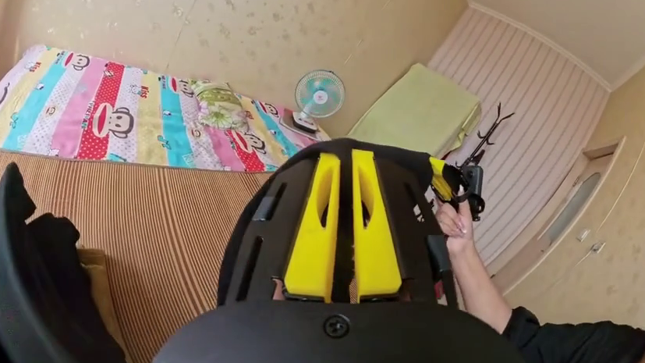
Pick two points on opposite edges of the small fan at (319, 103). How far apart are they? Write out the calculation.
Real span ~ 32.7 cm
Edges: (296, 93), (336, 111)
Span in the image = sqrt((336 - 296)**2 + (111 - 93)**2) = 44 px
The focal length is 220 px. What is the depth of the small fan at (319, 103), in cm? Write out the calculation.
Depth = focal length * real span / span in the image = 220 * 32.7 / 44 = 163.5 cm
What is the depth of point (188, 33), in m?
0.941
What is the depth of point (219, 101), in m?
1.063
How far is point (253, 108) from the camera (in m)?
1.390
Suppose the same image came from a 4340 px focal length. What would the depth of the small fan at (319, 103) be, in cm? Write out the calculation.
Depth = focal length * real span / span in the image = 4340 * 32.7 / 44 = 3225.4 cm
